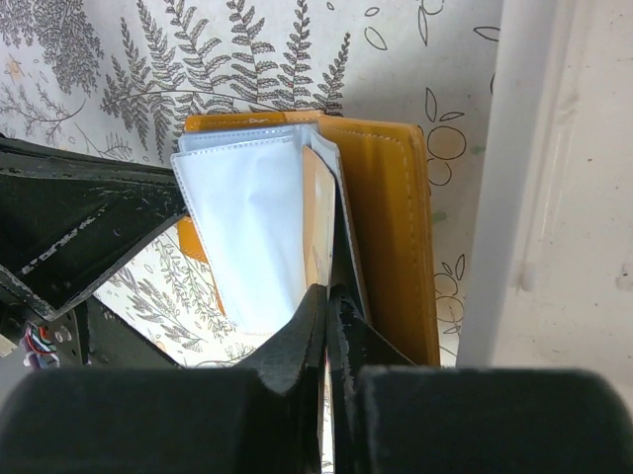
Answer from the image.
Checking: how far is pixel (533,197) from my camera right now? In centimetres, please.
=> approx. 12.7cm
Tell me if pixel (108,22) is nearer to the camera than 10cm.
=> no
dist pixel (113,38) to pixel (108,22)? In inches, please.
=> approx. 0.3in
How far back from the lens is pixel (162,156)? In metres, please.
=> approx. 0.221m
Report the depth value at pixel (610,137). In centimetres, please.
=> approx. 10.9cm
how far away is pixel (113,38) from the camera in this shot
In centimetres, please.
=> approx. 21.2cm
